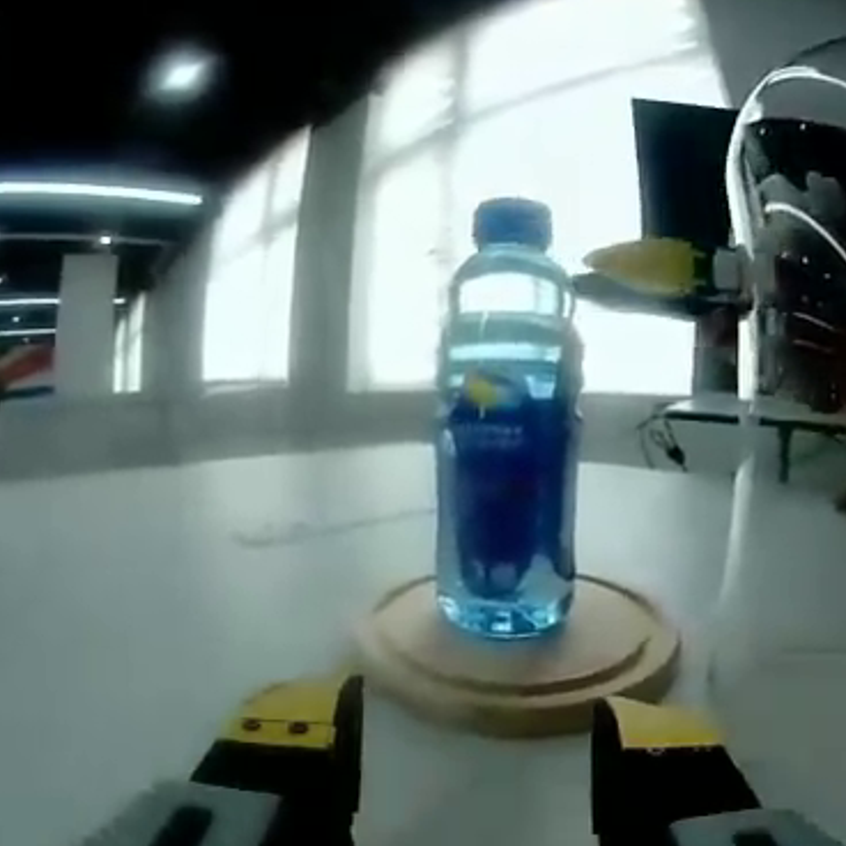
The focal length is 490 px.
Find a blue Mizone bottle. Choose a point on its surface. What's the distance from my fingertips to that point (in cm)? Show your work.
Where the fingertips would meet: at (480, 666), depth ≈ 12.4 cm
Blue Mizone bottle: at (511, 343), depth ≈ 19.9 cm
Forward = object depth - fingertip depth = 19.9 - 12.4 = 7.5 cm
Right of the fingertips ≈ 1.2 cm
Down from the fingertips ≈ -10.7 cm
Distance = √(forward² + right² + down²) = √(7.5² + 1.2² + (-10.7)²) = 13.1 cm
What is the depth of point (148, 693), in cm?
17.0
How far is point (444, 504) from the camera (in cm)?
22.8
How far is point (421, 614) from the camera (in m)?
0.250
